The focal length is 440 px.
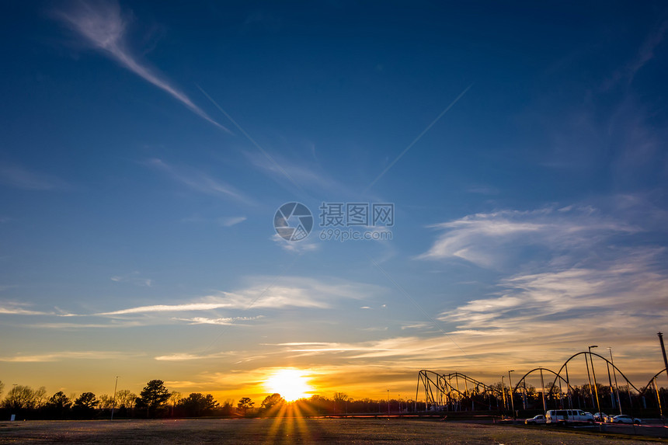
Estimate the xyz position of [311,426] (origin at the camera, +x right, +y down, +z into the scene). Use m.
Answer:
(-3.31, 30.55, 66.31)

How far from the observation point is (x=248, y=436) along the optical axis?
43.2 meters

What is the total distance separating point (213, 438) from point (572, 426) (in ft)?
175

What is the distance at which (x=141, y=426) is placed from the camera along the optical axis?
7219 cm

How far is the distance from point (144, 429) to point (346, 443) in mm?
37613

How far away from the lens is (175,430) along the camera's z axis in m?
57.6

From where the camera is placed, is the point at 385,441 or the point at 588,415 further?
the point at 588,415

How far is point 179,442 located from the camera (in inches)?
1457

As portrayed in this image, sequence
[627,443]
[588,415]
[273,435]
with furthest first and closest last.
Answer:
1. [588,415]
2. [273,435]
3. [627,443]

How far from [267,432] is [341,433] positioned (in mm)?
8909

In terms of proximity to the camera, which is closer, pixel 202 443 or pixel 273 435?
pixel 202 443

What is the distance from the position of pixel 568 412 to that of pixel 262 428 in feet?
167

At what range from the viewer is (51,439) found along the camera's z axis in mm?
37375

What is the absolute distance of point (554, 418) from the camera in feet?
244

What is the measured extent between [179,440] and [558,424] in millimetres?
61553

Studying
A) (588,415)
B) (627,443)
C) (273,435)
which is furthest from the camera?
(588,415)

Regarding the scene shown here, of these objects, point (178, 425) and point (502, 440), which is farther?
point (178, 425)

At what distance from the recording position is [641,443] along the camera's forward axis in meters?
35.6

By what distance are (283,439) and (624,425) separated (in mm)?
57180

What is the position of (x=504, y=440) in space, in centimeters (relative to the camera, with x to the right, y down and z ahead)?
(1568, 2007, 4078)

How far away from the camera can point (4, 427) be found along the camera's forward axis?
60906 millimetres

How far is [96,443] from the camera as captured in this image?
112 feet

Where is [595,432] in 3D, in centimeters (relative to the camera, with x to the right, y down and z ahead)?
(3122, 2505, 5297)
